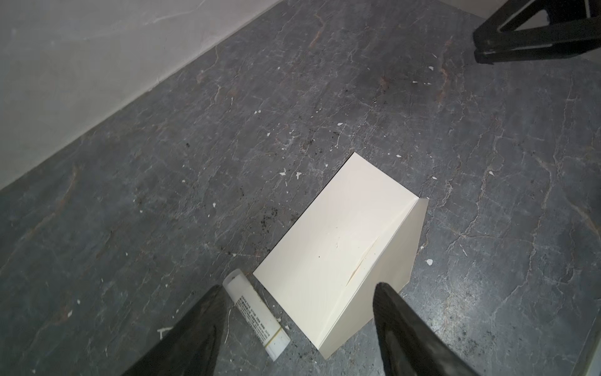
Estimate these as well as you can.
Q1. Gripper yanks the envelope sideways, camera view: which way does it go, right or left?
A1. left

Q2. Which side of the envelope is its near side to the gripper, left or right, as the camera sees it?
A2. left

